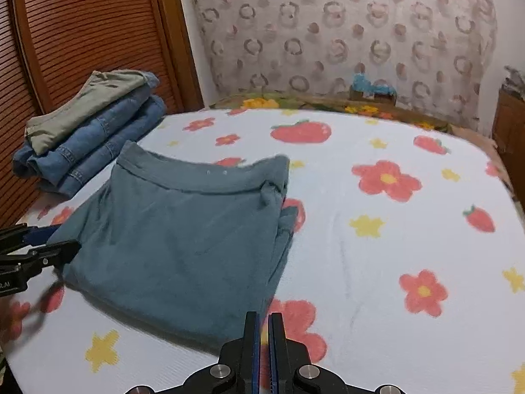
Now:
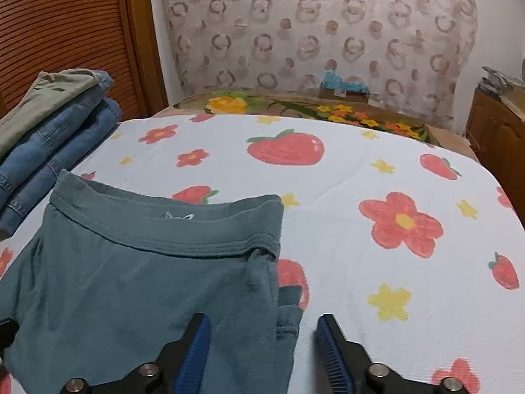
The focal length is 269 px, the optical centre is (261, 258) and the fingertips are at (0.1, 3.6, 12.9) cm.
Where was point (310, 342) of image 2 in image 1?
[302, 245]
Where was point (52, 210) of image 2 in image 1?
[119, 168]
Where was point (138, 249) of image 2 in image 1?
[185, 191]
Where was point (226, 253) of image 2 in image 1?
[247, 188]
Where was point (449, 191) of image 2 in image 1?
[435, 162]
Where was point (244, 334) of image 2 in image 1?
[255, 231]
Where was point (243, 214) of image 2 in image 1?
[260, 165]
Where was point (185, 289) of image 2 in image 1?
[218, 211]
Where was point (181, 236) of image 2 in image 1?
[217, 183]
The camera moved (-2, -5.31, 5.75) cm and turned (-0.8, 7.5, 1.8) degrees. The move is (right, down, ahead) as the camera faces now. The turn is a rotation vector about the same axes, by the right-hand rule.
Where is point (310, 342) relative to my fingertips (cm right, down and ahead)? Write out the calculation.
Match in image 1: (302, 245)
Lens distortion: small
Without the rotation = (302, 245) rotated by (0.8, -7.5, -1.8) degrees = (266, 241)
Shift in y = 241 - 342 = -101 px
Pixels from centre = 241 - 258 = -17 px
Depth = (focal length * move down - pixels from centre * move ahead) / shift = (269 * (-5.31) - (-17) * 5.75) / (-101) = (-1428.39 - (-97.75)) / (-101) = -1330.64 / (-101) = 13.2 cm
Right of the camera ~ 2.5 cm
Down from the camera ~ 4.3 cm
Offset = (right, down, depth) - fingertips = (2.5, 4.3, 13.2) - (0.1, 3.6, 12.9) = (2.4, 0.7, 0.3) cm
Is that point where the fingertips would close? maybe
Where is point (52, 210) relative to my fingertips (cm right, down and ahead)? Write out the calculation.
Match in image 1: (119, 168)
Lens distortion: too large to triangulate
Depth ~ 16.0 cm
Right of the camera ~ -16.4 cm
Down from the camera ~ -3.8 cm
Offset = (right, down, depth) - fingertips = (-16.4, -3.8, 16.0) - (0.1, 3.6, 12.9) = (-16.5, -7.4, 3.1) cm
Is that point where the fingertips would close? no
